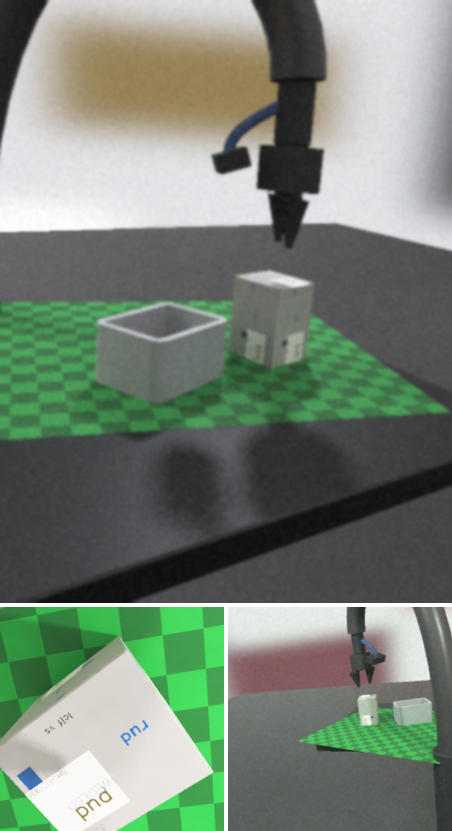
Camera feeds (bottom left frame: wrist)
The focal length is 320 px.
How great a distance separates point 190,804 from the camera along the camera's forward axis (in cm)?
25.1

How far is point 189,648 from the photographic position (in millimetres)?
217

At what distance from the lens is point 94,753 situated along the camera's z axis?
0.437 ft

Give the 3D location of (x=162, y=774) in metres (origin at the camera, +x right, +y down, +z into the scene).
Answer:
(0.021, 0.023, 0.136)

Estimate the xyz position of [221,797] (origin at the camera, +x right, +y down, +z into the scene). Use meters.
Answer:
(0.084, 0.061, 0.250)

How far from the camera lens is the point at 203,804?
0.825ft

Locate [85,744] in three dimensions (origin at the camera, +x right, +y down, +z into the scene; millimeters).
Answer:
(-11, 10, 132)

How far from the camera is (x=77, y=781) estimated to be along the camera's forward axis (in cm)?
13.7

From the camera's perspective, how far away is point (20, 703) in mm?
227

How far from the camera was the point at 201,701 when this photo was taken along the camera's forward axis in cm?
22.7

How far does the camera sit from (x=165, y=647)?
216mm

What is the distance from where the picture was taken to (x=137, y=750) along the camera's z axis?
0.436 ft
